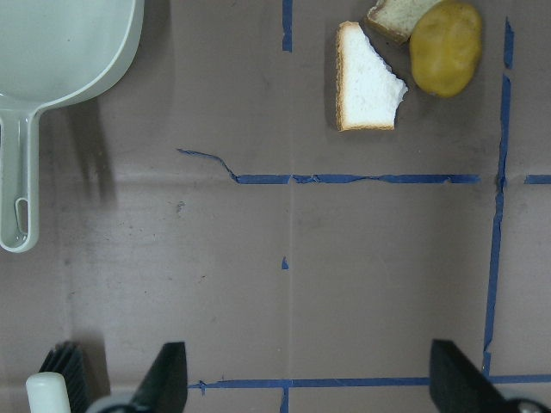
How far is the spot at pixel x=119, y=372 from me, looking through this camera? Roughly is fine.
around 46 cm
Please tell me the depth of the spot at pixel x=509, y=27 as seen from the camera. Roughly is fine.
around 42 cm
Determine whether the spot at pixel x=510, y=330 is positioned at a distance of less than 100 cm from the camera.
yes
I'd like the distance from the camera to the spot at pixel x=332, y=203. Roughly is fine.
around 44 cm
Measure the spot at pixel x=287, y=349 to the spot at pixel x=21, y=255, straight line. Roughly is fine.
around 32 cm
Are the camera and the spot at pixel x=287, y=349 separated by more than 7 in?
yes
